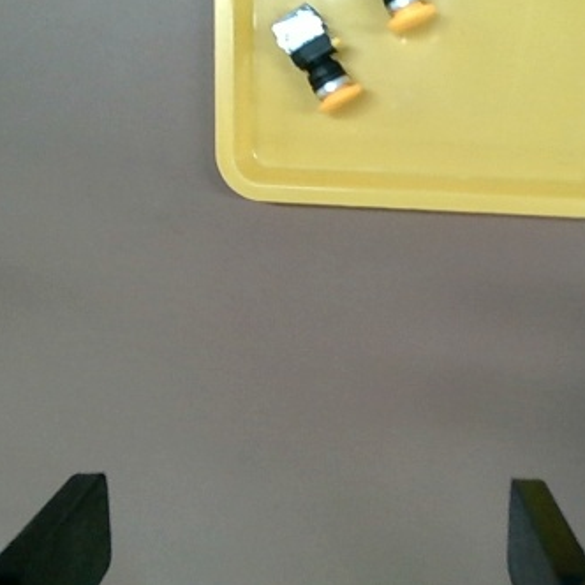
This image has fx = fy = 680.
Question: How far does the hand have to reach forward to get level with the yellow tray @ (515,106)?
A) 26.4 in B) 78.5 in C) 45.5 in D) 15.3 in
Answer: D)

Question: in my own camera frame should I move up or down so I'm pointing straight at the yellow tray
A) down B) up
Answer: B)

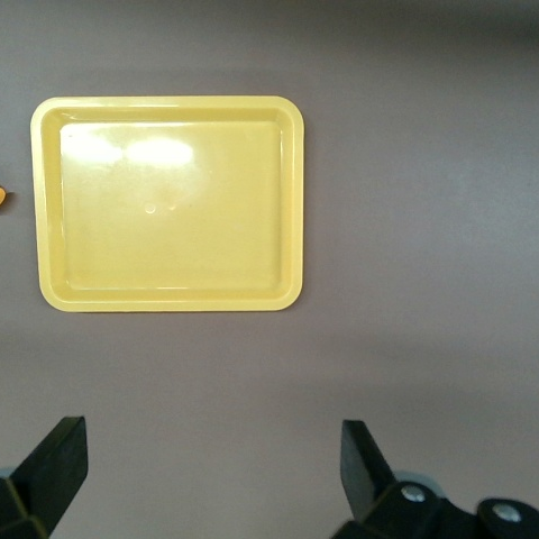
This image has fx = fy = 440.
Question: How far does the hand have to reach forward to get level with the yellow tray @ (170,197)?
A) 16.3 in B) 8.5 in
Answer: A)

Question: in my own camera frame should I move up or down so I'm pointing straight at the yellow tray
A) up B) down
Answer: A)

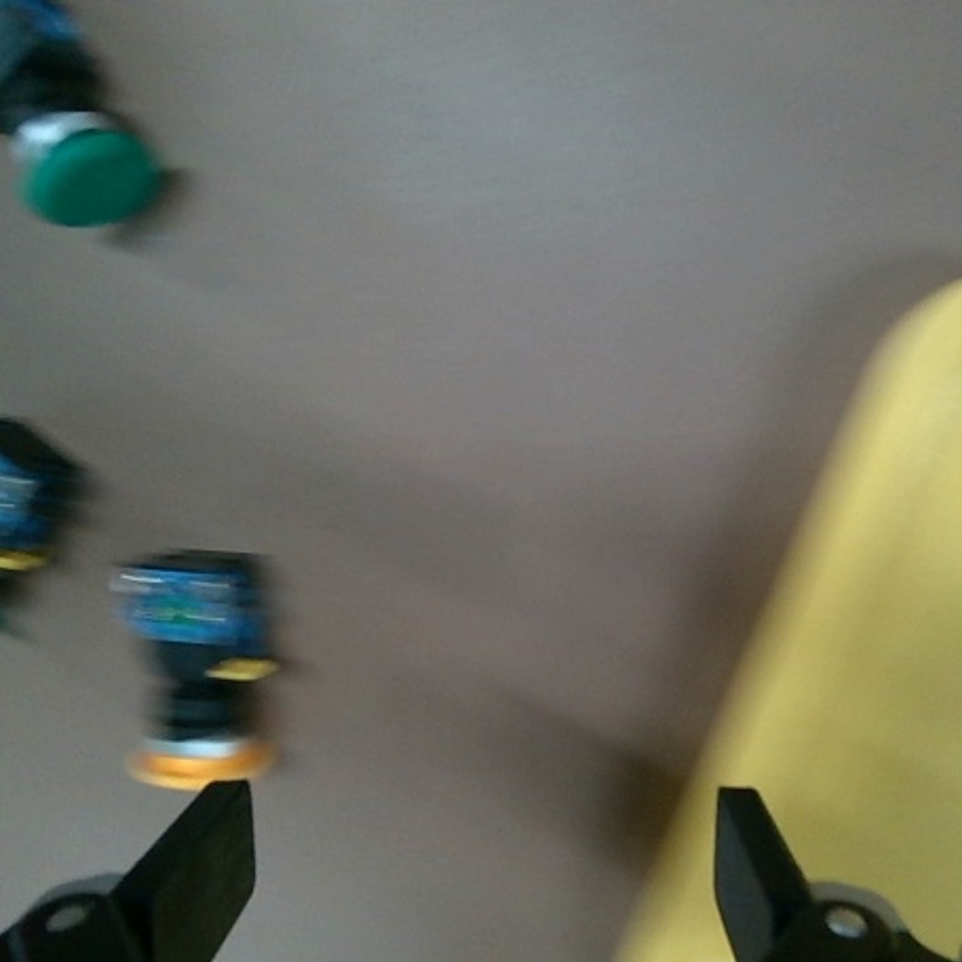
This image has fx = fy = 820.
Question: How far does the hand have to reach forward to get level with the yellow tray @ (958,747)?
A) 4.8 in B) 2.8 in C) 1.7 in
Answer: B)

